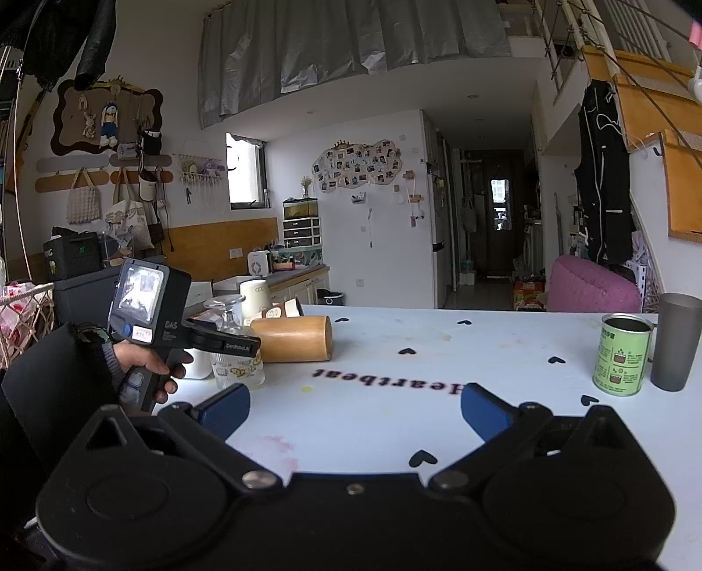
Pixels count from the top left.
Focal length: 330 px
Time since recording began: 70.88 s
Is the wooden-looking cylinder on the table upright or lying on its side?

Lying on its side

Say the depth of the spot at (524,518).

0.041 metres.

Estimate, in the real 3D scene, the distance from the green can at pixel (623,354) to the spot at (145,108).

2.867 metres.

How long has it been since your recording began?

It has been 70.88 s since the recording began.

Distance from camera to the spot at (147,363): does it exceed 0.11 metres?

Yes.

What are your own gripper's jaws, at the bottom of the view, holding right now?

Nothing

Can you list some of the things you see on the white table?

Green can, grey cup, glass jar, wooden-looking cylinder

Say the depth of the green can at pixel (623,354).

0.279 metres.

